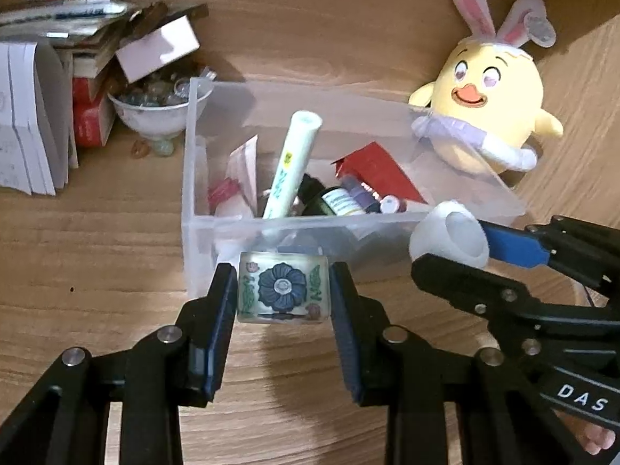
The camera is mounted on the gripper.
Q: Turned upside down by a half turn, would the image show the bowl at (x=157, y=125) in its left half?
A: No
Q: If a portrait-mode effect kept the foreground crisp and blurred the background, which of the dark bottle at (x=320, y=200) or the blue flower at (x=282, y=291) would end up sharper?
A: The blue flower
